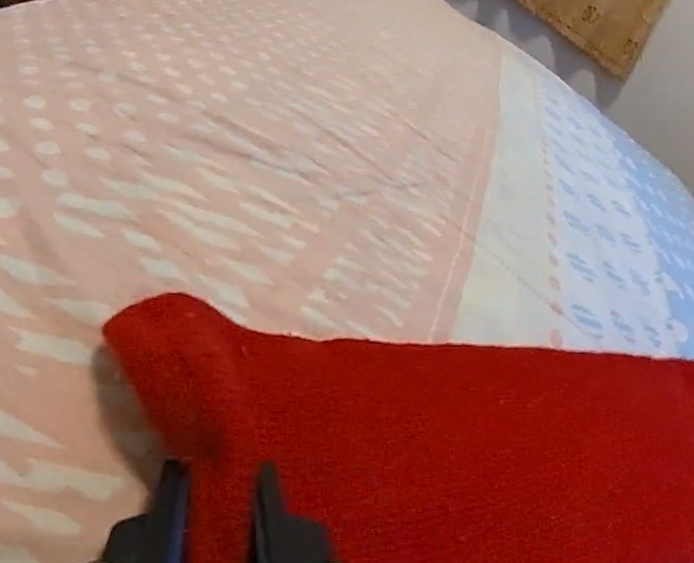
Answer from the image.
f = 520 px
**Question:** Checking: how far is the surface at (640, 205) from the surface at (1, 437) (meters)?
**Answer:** 0.728 meters.

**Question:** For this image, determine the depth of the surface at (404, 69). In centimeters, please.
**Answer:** 45.4 centimeters.

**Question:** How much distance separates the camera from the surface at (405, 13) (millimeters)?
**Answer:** 730 millimeters.

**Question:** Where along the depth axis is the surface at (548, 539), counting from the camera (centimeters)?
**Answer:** 15.0 centimeters.

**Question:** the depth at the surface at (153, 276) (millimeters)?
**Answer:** 146 millimeters.

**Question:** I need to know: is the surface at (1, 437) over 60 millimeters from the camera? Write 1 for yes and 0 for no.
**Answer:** 1

